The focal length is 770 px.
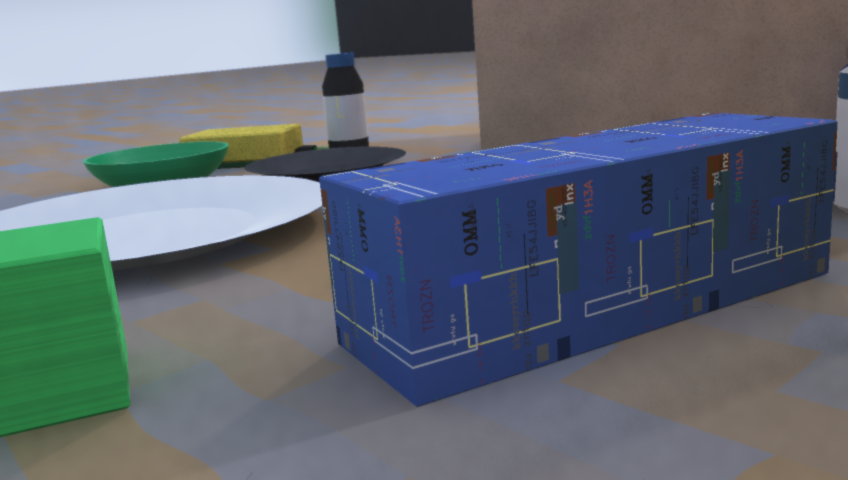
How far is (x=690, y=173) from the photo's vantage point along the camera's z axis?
28.4 cm

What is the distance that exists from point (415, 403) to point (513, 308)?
45 mm

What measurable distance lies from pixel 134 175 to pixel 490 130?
12.43 inches

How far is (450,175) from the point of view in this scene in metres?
0.263

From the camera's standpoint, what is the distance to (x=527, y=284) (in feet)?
0.843

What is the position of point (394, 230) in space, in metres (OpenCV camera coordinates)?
(-0.009, -0.003, 0.234)

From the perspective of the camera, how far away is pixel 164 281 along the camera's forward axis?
15.98 inches

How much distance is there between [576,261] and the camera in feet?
0.871

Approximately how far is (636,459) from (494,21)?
345mm

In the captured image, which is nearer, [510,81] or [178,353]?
[178,353]

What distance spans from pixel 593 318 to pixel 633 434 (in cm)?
6.1

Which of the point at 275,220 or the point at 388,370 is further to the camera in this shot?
the point at 275,220

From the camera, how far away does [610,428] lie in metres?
0.224

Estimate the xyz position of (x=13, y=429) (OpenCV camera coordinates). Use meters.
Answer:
(-0.133, 0.061, 0.248)

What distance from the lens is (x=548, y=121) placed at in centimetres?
49.8

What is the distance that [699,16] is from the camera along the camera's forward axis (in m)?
0.462

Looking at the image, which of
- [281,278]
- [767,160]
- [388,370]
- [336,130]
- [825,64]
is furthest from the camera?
[336,130]
